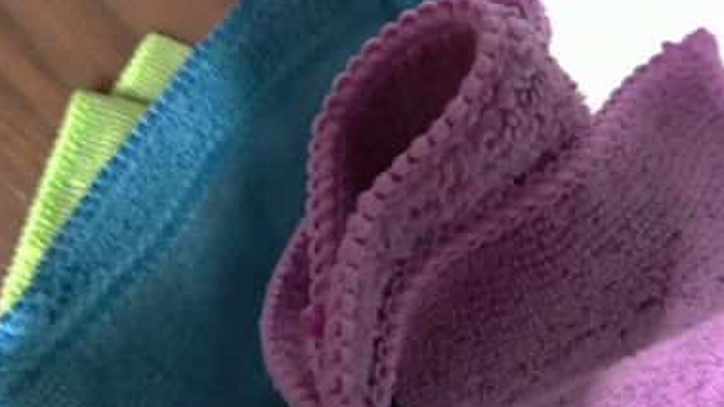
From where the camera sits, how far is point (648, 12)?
0.274 m

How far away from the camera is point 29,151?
183 millimetres

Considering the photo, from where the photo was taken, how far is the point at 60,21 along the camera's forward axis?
190 mm

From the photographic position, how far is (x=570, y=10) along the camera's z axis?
286 millimetres

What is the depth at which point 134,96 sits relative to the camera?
19.4 cm

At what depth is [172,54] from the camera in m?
0.201

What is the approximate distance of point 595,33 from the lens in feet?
0.947

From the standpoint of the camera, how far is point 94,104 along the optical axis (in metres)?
0.178
